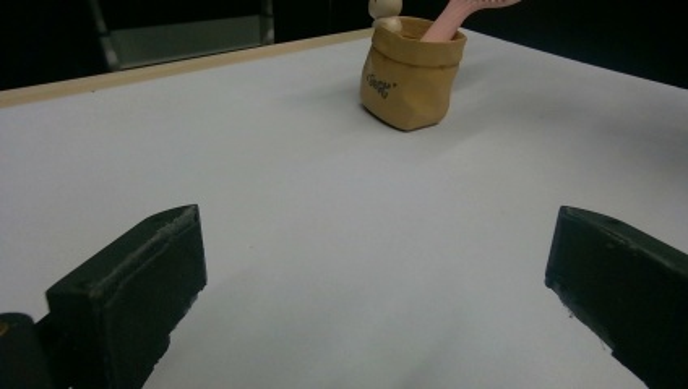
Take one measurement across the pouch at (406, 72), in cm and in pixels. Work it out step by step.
Actual span ≈ 7.7 cm
Endpoints: (366, 62), (452, 85)
Apparent span = √((452 - 366)² + (85 - 62)²) = 89 px
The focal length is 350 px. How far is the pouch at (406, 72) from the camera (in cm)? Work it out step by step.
Distance = focal length × actual span / apparent span = 350 × 7.7 / 89 = 30.3 cm
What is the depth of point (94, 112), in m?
0.29
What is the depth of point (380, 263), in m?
0.19
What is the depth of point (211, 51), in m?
1.72
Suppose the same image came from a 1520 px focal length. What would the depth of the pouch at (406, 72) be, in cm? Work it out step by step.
Distance = focal length × actual span / apparent span = 1520 × 7.7 / 89 = 131.5 cm
